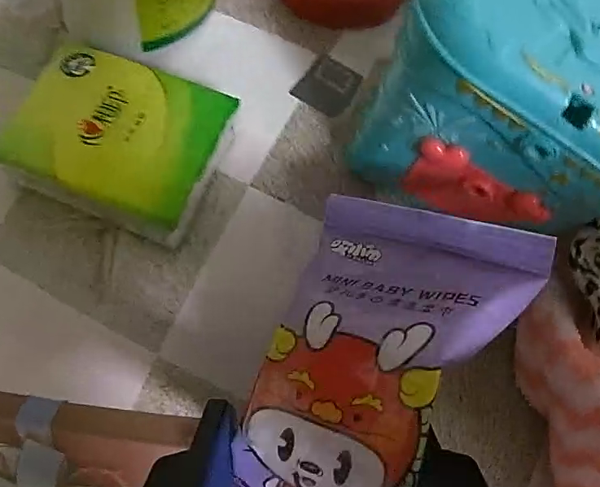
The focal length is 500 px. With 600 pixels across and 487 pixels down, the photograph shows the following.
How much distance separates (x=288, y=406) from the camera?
3.97 inches

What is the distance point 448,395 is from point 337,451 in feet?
0.24

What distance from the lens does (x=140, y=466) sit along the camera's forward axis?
130mm

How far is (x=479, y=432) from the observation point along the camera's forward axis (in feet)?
0.49

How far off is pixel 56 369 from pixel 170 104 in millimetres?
85

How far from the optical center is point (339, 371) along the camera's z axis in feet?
0.32

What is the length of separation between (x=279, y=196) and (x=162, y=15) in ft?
0.23

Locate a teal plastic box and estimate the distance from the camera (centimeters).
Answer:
(523, 85), 9.1 centimeters

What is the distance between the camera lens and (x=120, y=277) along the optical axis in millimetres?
144

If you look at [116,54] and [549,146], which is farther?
[116,54]

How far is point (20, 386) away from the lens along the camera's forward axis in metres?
0.13

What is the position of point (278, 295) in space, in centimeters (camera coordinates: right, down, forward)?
(-0.6, 1.6, 15.2)

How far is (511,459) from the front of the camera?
0.492ft

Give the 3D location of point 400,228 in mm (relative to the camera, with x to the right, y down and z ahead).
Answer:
(25, -4, 122)

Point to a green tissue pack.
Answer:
(116, 142)

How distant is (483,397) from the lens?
0.507ft

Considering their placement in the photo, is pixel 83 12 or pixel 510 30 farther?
pixel 83 12

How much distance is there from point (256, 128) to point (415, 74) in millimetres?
72

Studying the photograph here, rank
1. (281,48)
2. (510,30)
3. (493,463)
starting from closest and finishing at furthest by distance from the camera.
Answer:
(510,30)
(493,463)
(281,48)
